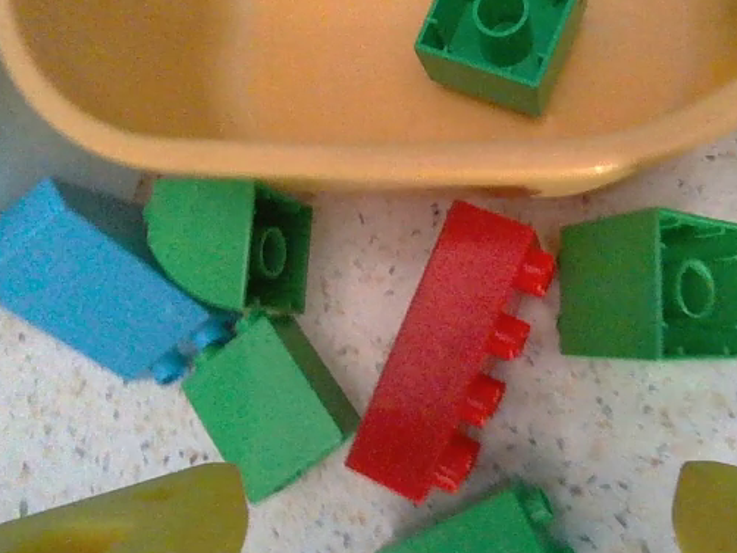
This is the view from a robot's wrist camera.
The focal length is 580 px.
Q1. Roughly how far is the red lego @ (436, 389) from the green lego @ (498, 31) in the actual scene? (in centimeters) Leave out the unit.
A1. 8.3

Q2. Could you tell me the width of the red lego @ (436, 389)? (in centimeters) Leave out the unit.
A2. 2.1

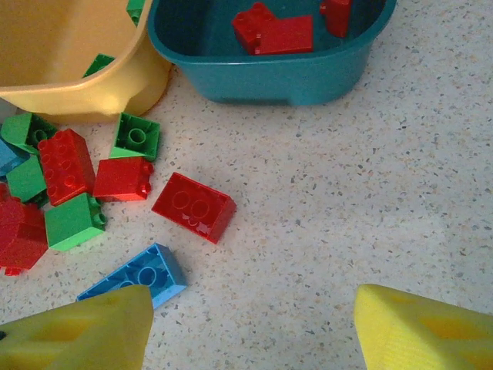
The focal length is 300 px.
Q3. Roughly how far is the blue lego @ (155, 269) from the green lego @ (137, 134) in the actual scene? (in centimeters) Leave out the unit.
A3. 11.2

Q4. Could you tell me the width of the green lego @ (137, 134)? (in centimeters) Leave out the unit.
A4. 3.2

